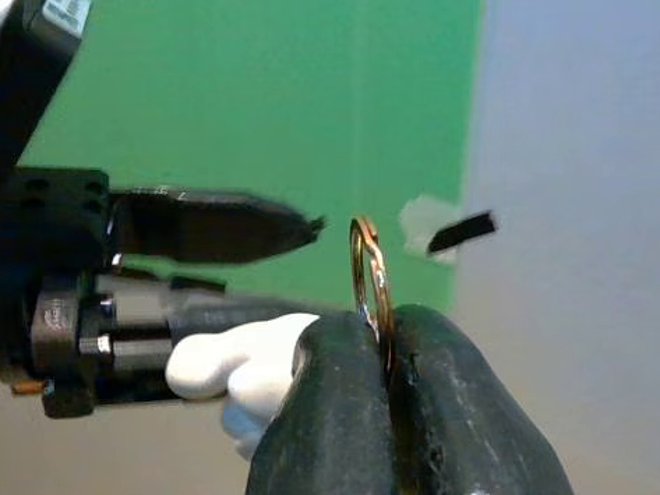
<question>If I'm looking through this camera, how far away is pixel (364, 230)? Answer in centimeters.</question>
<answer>10.8 cm.</answer>
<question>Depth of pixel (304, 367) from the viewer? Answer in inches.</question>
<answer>3.0 in.</answer>
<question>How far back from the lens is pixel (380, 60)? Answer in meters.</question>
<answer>0.402 m.</answer>
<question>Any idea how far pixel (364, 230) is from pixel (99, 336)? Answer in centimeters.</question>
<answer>7.2 cm.</answer>
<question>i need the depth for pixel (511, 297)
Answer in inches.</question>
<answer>17.0 in.</answer>
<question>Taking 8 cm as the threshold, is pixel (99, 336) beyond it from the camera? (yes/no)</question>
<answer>Yes.</answer>
